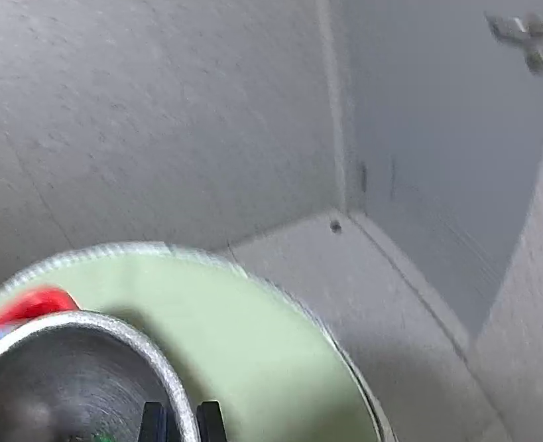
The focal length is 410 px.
**For this photo, is pixel (480, 324) or pixel (240, 375) closer to the camera?**
The closer one is pixel (240, 375).

**Tell me how much more distant pixel (189, 285) is than pixel (313, 352). Round it.**
7 centimeters, approximately.

**Camera-to-pixel (465, 439) range? Round it.**
About 107 centimeters from the camera.

**Depth to pixel (87, 115), please. Round it.**
I'd say 125 centimeters.

**Pixel (222, 141) is how far from the camera? Round it.**
Around 154 centimeters.

**Estimate the real-world distance between pixel (189, 285) and pixel (465, 439). Round it.**
roughly 113 centimeters

